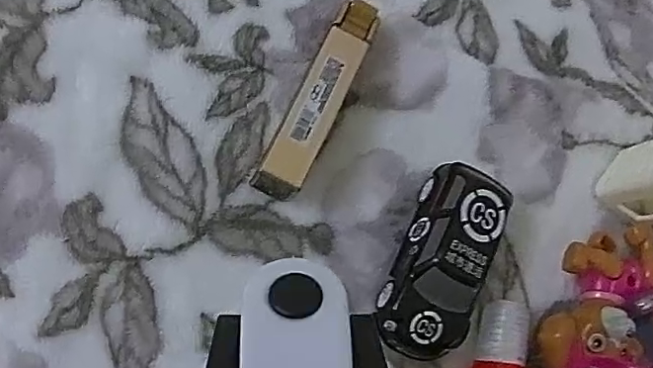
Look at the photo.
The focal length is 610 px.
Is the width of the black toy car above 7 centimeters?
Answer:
no
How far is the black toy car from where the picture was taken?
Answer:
approx. 20.4 centimeters
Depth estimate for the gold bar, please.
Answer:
approx. 21.0 centimeters
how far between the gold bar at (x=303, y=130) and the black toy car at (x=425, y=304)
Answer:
approx. 7.4 centimeters
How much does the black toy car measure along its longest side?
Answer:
approx. 7.0 centimeters
